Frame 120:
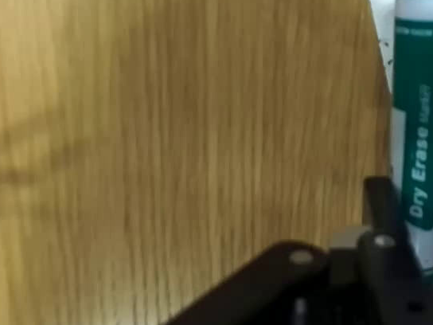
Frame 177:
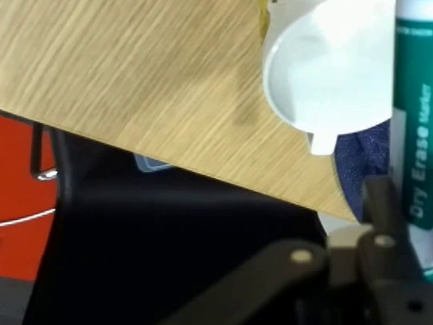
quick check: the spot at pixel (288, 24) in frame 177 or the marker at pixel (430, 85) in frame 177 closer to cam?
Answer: The marker at pixel (430, 85) in frame 177.
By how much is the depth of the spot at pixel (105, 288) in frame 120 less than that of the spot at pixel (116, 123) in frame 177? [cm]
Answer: 20.3 centimeters.
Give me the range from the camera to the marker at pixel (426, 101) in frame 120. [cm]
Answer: 13.3 centimeters.
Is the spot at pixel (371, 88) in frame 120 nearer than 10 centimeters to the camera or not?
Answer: No.
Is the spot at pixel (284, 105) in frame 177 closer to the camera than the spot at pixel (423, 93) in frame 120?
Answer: No.
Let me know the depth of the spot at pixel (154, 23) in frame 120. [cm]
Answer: 18.2 centimeters.
